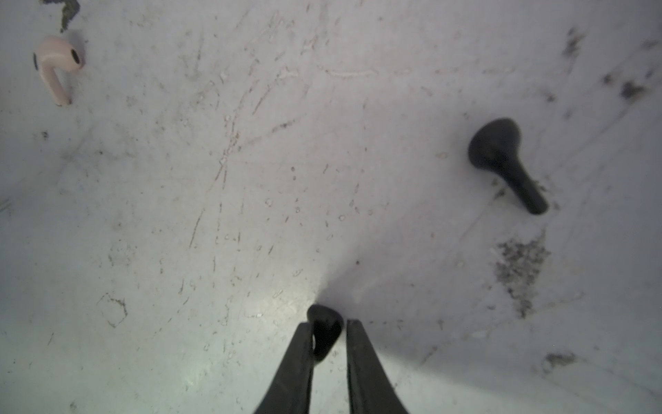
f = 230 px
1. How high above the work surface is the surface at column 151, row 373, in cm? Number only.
0.0
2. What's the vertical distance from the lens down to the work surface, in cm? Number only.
9.6
